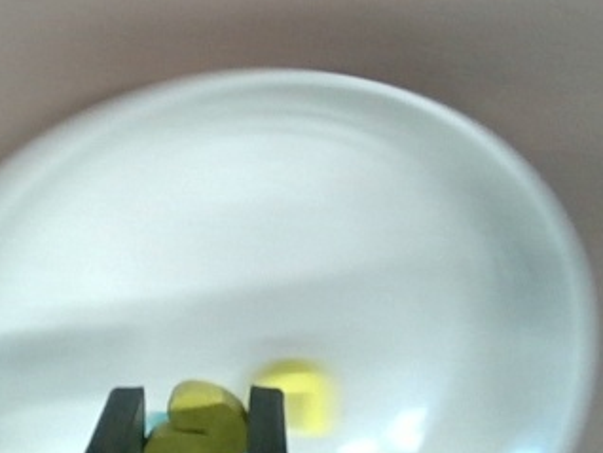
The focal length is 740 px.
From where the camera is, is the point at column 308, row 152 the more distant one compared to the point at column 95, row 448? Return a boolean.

true

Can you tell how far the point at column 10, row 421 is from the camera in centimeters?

about 21.2 cm

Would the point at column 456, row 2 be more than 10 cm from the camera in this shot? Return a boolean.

true

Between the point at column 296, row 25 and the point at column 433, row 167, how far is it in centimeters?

about 5.5 cm

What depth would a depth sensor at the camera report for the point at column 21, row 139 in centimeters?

about 19.1 cm

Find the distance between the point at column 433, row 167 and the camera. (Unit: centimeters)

about 20.7 cm

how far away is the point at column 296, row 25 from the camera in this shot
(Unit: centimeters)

about 19.6 cm

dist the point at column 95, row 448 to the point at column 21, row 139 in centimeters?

about 9.3 cm

